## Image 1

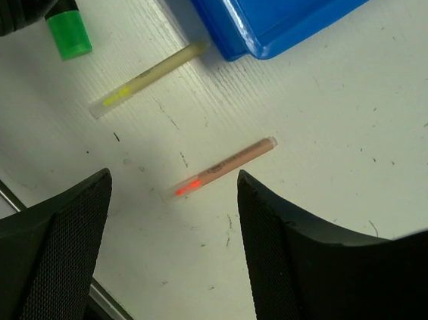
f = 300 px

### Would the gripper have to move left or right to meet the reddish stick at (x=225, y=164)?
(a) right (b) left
a

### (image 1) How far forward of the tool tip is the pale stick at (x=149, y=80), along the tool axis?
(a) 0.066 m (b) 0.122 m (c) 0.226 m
b

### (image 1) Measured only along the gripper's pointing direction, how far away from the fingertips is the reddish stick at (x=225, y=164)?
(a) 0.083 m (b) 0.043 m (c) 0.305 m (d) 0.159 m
a

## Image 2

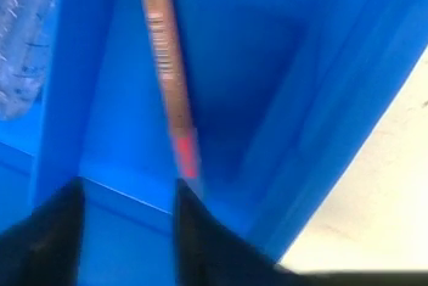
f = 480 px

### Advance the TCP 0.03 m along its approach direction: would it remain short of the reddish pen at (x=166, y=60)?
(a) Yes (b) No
a

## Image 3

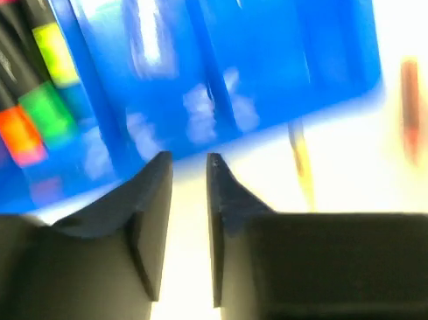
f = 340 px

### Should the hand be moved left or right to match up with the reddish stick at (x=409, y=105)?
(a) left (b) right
b

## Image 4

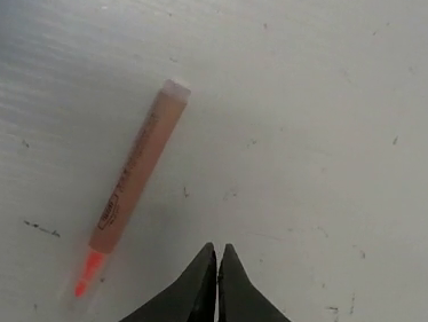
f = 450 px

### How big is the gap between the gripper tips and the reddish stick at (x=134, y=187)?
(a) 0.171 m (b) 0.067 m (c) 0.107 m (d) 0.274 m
b

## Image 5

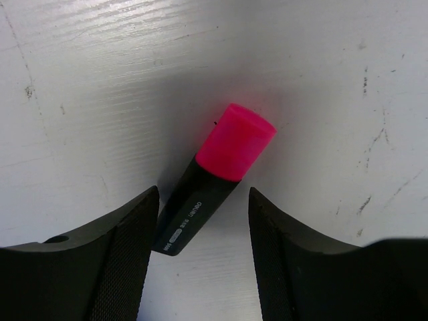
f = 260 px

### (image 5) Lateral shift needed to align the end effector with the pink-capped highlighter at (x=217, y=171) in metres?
Right by 0.008 m

